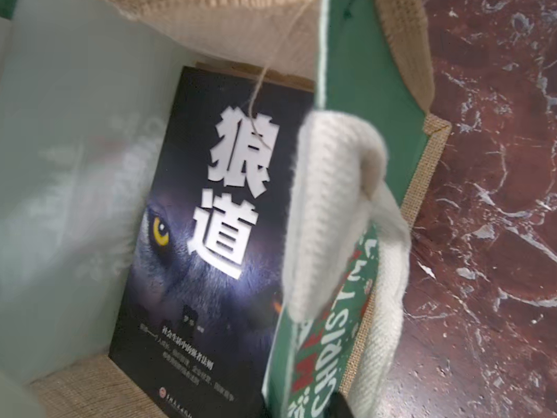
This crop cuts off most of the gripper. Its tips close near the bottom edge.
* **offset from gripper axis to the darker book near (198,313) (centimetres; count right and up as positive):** -6.4, -6.9
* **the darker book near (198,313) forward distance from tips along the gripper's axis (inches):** 4.4
